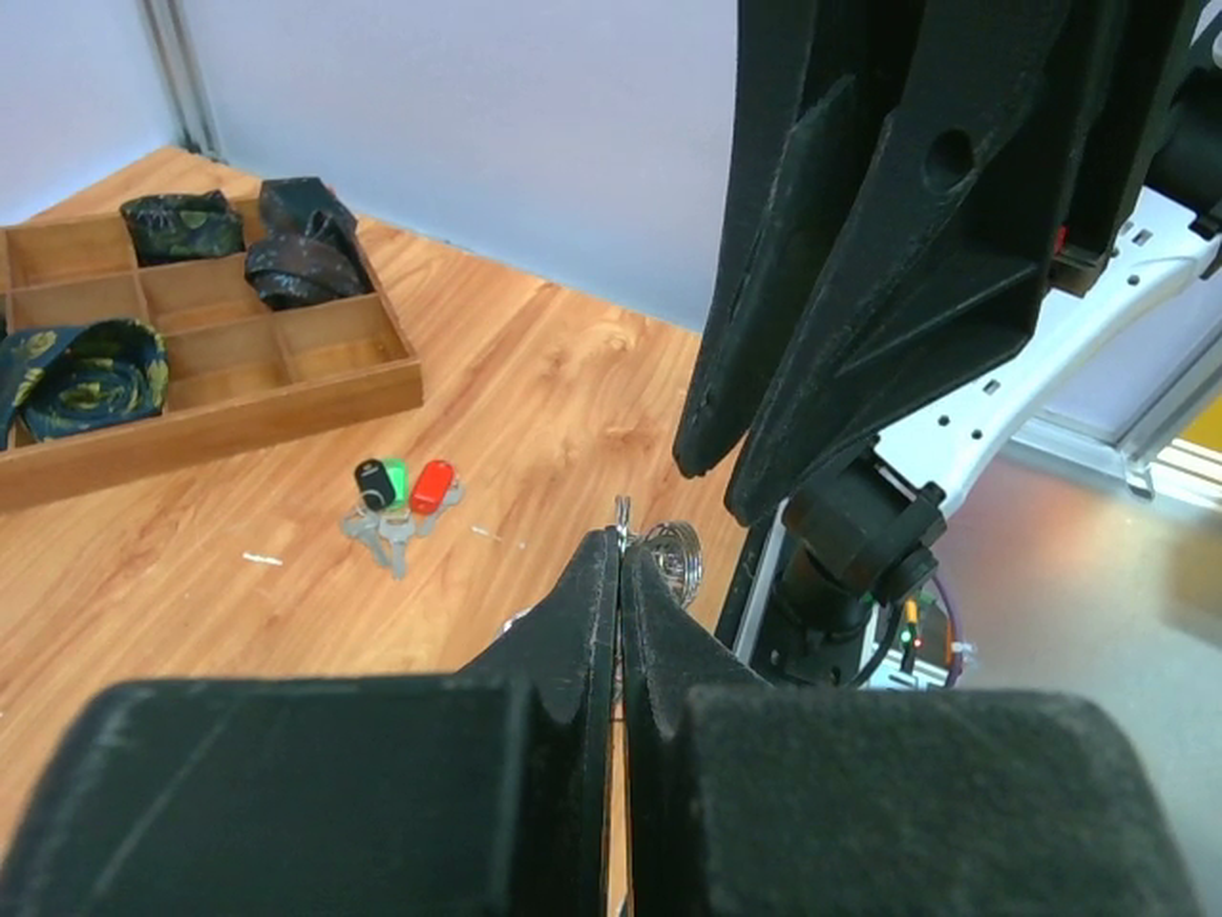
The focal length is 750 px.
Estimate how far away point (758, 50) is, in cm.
14.1
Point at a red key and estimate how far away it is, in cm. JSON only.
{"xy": [430, 488], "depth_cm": 53.9}
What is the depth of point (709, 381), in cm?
16.3
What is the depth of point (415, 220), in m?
0.813
